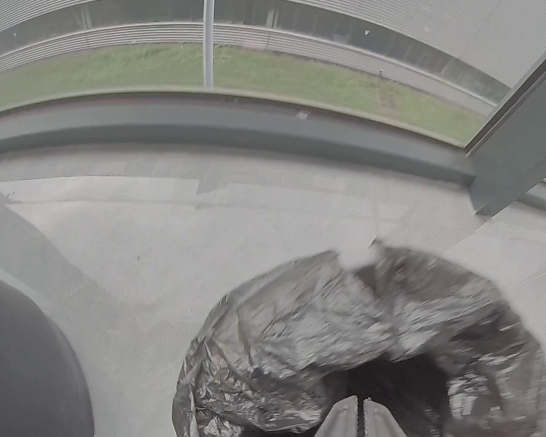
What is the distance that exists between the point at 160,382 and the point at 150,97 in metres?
0.462

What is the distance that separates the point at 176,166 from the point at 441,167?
19.39 inches

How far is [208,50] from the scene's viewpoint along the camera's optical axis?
432 mm

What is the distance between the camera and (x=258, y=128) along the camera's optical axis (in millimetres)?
449

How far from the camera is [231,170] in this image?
1.487 feet

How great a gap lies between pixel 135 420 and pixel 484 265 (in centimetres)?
62.7

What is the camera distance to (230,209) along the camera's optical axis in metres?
0.414

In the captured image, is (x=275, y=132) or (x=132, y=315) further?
(x=275, y=132)

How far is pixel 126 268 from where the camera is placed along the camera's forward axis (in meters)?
0.357

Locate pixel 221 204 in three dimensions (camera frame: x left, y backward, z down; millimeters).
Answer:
(78, -418, -21)

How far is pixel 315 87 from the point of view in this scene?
0.470m

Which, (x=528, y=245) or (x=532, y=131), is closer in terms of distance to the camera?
(x=532, y=131)

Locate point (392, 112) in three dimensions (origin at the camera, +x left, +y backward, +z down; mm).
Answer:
(-225, -481, -222)

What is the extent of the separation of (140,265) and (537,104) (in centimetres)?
70.2

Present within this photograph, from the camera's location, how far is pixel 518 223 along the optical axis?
1.507 feet

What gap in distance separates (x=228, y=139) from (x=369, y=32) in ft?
0.958

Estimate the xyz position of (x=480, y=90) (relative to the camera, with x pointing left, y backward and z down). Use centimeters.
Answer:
(-38.5, -39.9, -28.3)

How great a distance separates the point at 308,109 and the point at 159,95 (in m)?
0.275

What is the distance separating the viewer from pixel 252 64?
450 millimetres

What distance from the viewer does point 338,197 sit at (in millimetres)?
441

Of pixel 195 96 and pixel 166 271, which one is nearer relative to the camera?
pixel 166 271
